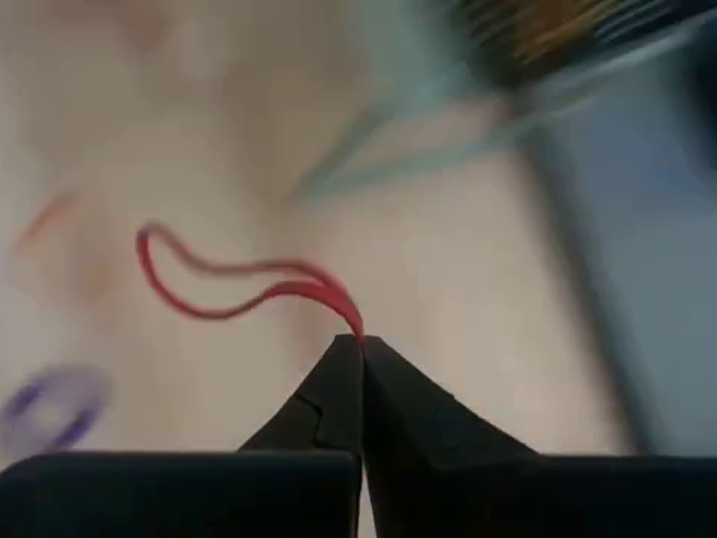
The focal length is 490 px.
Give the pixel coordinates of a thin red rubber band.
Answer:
[226,284]

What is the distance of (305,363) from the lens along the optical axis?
0.36 m

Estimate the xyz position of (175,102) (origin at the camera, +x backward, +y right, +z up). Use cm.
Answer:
(-34.4, -13.4, 12.2)

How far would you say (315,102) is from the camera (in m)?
0.40

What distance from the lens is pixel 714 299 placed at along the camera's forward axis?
1.656 feet

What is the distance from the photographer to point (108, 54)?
0.33m

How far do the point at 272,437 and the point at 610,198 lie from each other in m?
0.51

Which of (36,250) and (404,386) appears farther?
(36,250)

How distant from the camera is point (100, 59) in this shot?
1.065ft

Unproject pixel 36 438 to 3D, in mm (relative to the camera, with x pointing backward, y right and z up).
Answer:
(-273, -194, -102)

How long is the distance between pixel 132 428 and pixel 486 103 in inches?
16.43

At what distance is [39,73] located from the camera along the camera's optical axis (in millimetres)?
305

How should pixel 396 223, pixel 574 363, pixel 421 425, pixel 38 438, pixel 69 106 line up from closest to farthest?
pixel 421 425, pixel 38 438, pixel 69 106, pixel 396 223, pixel 574 363

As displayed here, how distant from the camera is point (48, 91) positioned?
0.31 metres

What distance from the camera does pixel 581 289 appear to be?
494 mm

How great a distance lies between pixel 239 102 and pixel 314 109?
62 mm

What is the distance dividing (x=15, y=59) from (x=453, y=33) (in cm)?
37.4

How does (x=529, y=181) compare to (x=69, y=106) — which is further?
(x=529, y=181)
